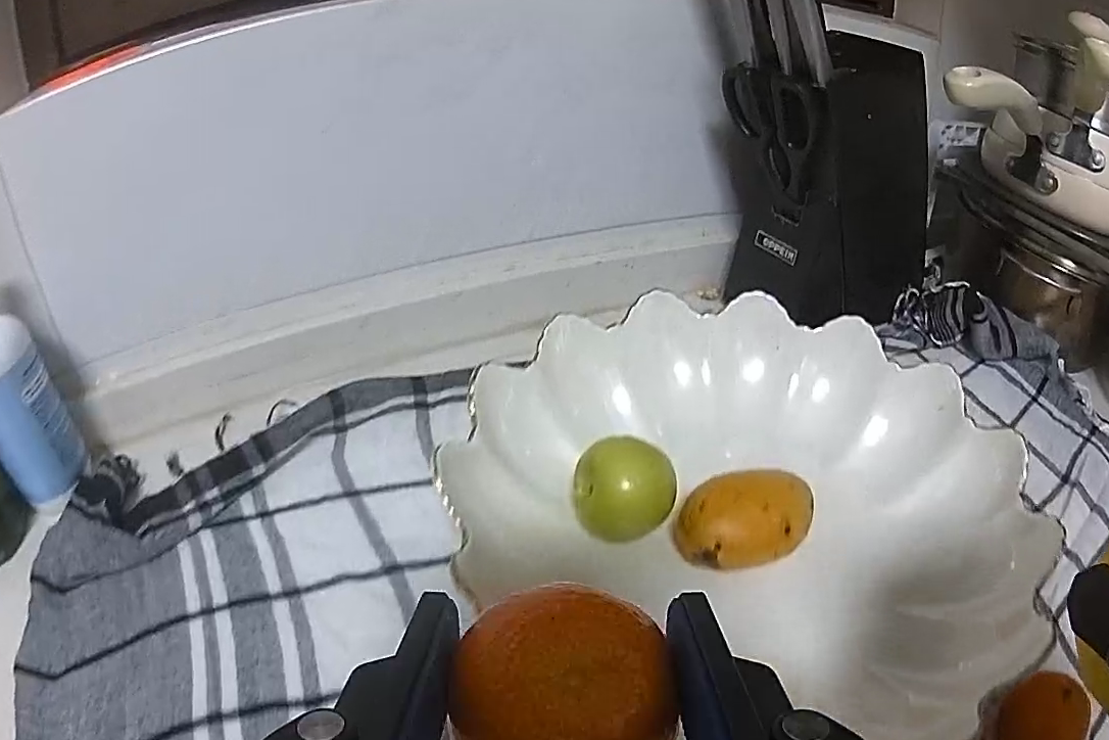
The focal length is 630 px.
> To reach the black knife block at (x=855, y=245), which is stationary, would the checked cloth at (x=191, y=619) move closer to the camera or farther from the camera? Answer in JSON.
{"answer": "farther"}
> Which way across the photo must the checked cloth at (x=191, y=619) be dragged so that it reaches the green apple? Answer right or left. Answer in JSON.
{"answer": "right"}
> Imagine sliding the green apple at (x=622, y=476) to where the black knife block at (x=855, y=245) is: how far left/right, up/down and forward/back does it go, by the camera's axes? Report lengths in cm. Use signs: + is right and down and forward. Answer in JSON.
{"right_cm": 18.4, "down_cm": -15.8, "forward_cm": 12.0}
> From the camera's view, to reach the white scalloped bowl at (x=901, y=610), which way must the checked cloth at (x=191, y=619) travel horizontally? Answer in JSON.
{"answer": "right"}
> In camera depth, does carrying the black knife block at (x=855, y=245) to the white scalloped bowl at (x=901, y=610) take it farther from the lens or closer to the lens? Answer in JSON.
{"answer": "closer"}
> To get the black knife block at (x=855, y=245) to the white scalloped bowl at (x=901, y=610), which way does it have to go in the frame: down or up? Answer in JSON.
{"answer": "down"}
> To get to the checked cloth at (x=191, y=619), does the black knife block at (x=855, y=245) need to travel up or down in the frame? Answer in JSON.
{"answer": "down"}
